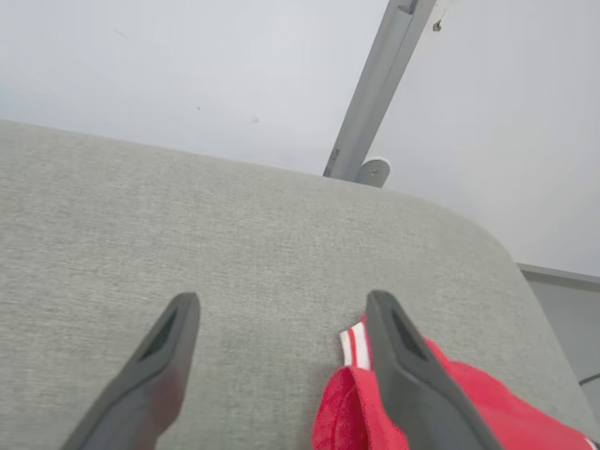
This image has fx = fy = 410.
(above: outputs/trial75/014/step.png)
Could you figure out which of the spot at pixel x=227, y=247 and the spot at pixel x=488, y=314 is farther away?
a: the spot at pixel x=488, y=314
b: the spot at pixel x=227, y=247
a

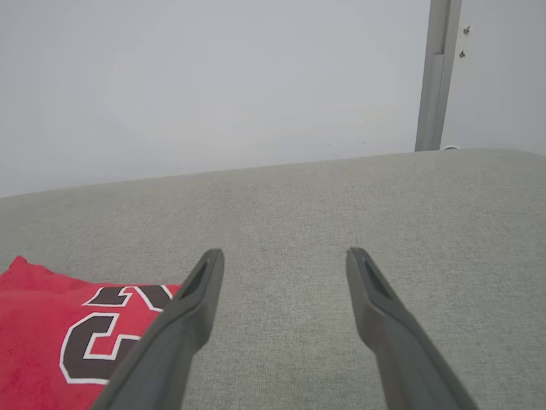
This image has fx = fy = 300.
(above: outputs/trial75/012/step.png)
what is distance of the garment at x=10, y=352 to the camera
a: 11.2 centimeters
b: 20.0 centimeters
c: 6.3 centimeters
b

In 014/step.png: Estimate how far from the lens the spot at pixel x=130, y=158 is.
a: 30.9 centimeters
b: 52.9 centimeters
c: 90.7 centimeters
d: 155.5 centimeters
a

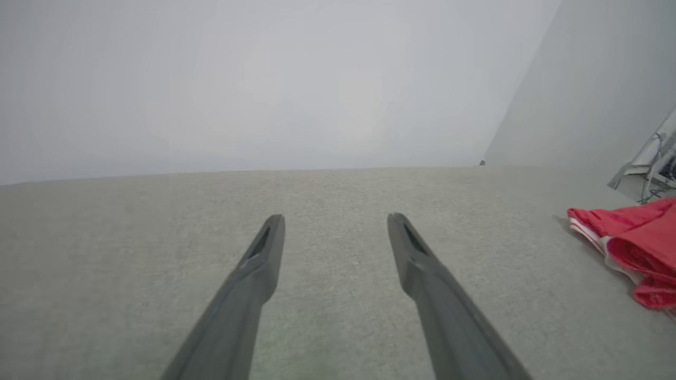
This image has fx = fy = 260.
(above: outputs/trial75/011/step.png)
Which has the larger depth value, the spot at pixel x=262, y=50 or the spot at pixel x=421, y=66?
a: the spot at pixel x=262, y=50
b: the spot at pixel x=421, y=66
b

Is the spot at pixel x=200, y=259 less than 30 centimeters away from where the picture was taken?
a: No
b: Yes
b

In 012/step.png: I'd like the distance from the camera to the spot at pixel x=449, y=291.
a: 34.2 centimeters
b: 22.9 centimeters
b

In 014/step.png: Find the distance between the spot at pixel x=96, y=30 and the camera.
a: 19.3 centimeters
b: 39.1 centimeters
b

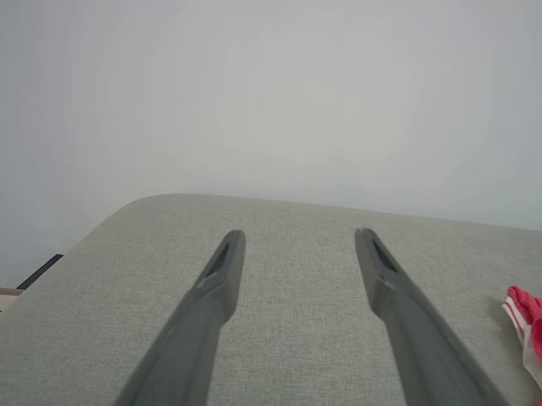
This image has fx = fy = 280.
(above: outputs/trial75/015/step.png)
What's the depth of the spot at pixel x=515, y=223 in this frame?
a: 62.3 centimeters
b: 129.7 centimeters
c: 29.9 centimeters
a

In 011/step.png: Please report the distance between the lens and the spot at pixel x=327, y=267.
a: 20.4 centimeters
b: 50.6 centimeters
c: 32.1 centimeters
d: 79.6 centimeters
a

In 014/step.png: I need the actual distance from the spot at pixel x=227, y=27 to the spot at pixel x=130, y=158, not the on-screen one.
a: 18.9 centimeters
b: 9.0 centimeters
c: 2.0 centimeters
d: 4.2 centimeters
a

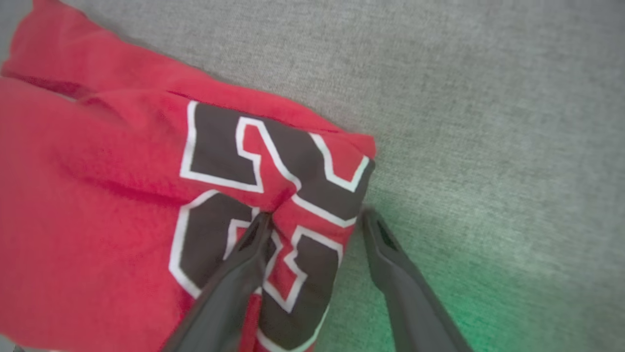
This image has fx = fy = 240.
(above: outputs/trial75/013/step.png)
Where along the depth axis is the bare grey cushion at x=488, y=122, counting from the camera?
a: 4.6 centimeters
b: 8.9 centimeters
b

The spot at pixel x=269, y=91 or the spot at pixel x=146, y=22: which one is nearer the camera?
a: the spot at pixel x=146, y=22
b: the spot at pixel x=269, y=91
b

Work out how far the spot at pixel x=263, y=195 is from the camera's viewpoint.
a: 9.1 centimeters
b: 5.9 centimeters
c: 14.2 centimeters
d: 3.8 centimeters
a

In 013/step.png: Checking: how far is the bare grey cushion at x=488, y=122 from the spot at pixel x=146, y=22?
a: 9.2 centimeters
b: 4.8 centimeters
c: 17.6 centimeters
c

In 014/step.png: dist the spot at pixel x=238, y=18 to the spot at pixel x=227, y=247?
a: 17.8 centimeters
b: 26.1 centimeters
b

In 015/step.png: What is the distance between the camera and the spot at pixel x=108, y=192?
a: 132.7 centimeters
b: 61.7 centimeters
b

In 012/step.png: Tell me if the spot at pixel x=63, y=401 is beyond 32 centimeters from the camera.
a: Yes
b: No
b

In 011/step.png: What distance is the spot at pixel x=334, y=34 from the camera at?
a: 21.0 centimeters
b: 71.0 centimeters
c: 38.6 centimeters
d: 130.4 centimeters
c

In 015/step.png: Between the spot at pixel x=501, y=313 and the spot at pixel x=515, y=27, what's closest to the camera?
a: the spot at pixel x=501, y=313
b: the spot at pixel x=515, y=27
a

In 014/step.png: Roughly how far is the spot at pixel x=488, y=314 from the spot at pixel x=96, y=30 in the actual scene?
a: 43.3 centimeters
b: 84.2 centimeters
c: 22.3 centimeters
a

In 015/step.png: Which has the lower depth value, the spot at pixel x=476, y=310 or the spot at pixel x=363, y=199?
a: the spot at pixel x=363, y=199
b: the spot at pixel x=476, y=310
b

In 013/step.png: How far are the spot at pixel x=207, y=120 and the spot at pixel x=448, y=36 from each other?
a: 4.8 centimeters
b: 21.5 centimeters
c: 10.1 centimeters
c

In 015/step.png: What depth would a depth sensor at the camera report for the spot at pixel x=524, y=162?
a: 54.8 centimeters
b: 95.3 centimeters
a

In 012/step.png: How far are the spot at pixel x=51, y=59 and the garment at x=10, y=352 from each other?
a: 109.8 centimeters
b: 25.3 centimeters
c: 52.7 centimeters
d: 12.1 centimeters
c

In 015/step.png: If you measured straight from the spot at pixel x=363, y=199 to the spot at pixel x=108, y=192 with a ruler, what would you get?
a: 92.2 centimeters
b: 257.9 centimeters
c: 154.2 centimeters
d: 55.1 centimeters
d

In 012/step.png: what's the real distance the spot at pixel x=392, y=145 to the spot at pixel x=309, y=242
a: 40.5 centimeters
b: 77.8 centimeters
a

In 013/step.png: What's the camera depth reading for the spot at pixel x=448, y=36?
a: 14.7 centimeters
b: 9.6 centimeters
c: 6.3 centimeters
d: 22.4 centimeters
b

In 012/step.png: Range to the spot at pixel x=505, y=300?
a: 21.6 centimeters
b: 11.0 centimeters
a

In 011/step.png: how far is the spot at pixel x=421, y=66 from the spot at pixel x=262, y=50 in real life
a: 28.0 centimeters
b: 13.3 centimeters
a

